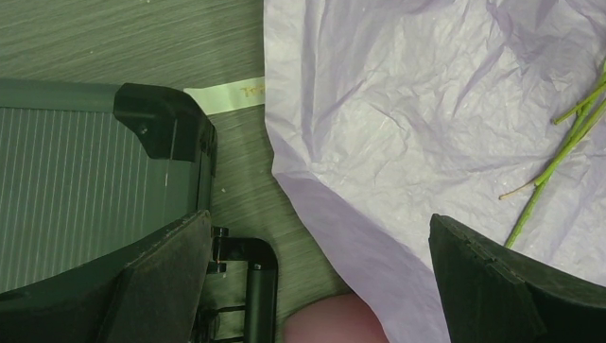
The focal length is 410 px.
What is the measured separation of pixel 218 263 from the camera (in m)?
0.32

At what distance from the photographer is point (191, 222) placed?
13.2 centimetres

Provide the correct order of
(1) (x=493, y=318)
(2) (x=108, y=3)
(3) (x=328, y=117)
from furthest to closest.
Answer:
1. (2) (x=108, y=3)
2. (3) (x=328, y=117)
3. (1) (x=493, y=318)

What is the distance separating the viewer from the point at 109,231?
254 mm

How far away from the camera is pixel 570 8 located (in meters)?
0.40

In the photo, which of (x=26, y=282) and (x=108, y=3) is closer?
(x=26, y=282)

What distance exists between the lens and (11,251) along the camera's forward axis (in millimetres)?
251

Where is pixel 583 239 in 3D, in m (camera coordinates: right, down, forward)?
(0.268, 0.065, 0.372)

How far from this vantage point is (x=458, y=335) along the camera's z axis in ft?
0.38

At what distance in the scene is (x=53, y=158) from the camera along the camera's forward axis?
0.846 ft

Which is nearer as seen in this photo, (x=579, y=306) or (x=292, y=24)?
(x=579, y=306)

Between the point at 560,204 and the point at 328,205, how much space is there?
0.23 meters

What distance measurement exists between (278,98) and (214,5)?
129mm

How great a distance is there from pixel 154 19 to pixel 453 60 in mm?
274

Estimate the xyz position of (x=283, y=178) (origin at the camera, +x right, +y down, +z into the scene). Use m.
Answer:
(-0.015, 0.005, 0.328)

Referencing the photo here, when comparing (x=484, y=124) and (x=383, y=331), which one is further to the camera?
(x=484, y=124)

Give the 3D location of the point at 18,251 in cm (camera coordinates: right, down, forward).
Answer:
(-16.9, 4.8, 25.1)

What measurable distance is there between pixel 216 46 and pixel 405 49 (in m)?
0.17

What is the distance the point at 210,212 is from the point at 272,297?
0.09 metres

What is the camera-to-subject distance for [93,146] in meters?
0.26

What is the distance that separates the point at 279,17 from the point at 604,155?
338mm

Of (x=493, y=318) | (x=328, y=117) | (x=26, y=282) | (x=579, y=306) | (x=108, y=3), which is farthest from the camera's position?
(x=108, y=3)

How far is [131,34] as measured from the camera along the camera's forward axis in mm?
373
